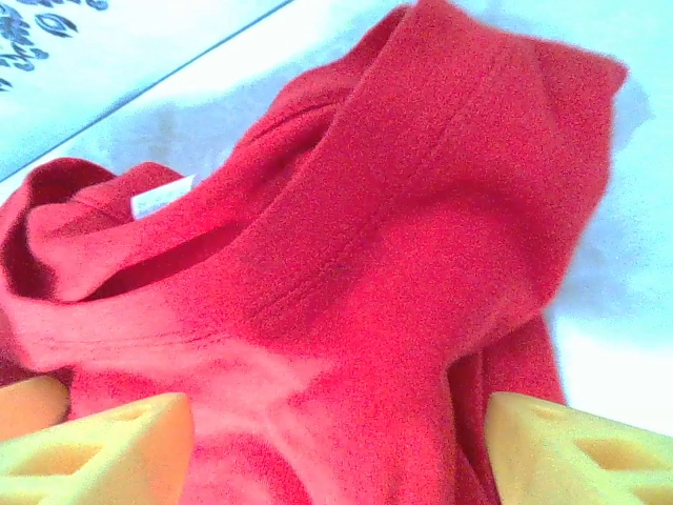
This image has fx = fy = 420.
**Which is closer to where the photo was taken from, pixel (591, 320) or pixel (310, 67)? Tell me briefly.**
Pixel (591, 320) is closer to the camera.

**Which is nearest the camera out of pixel (135, 101) and pixel (59, 28)? Tell me briefly.**
Should be pixel (59, 28).

**Which of these two is further from the camera: pixel (644, 108), pixel (85, 56)? Tell me briefly.**
I think pixel (85, 56).

